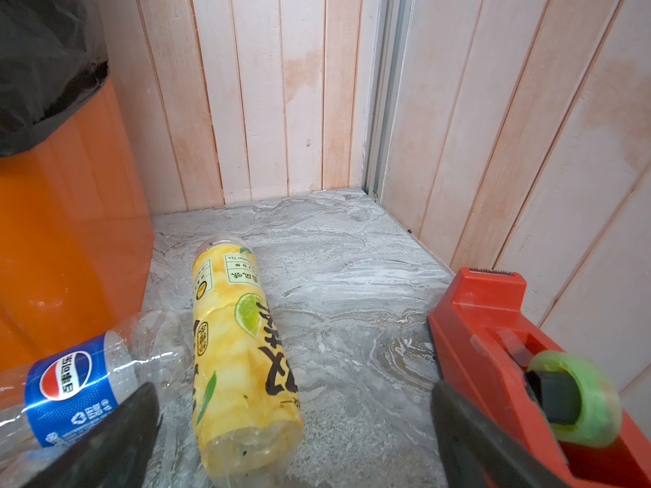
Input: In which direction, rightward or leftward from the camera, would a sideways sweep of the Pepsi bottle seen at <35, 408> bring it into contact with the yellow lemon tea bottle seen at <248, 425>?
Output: Rightward
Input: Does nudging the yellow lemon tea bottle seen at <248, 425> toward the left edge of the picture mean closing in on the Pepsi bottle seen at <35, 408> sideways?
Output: Yes
